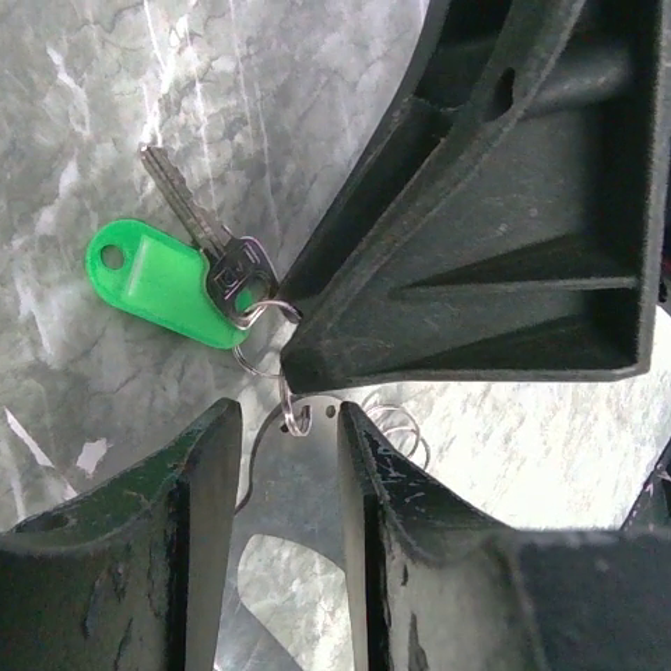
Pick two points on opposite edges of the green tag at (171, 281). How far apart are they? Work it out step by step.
Actual size ~ 2.1 cm
Edge pixels: (152, 320), (189, 247)
Size in the image = sqrt((189 - 152)**2 + (320 - 247)**2) = 82 px
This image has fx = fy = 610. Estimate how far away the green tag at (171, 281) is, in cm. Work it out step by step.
Depth = focal length * actual size / size in the image = 610 * 2.1 / 82 = 15.6 cm
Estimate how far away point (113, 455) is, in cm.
15.0
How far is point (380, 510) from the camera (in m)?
0.08
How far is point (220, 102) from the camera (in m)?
0.16
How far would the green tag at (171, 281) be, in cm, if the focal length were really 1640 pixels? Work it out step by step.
Depth = focal length * actual size / size in the image = 1640 * 2.1 / 82 = 42.0 cm
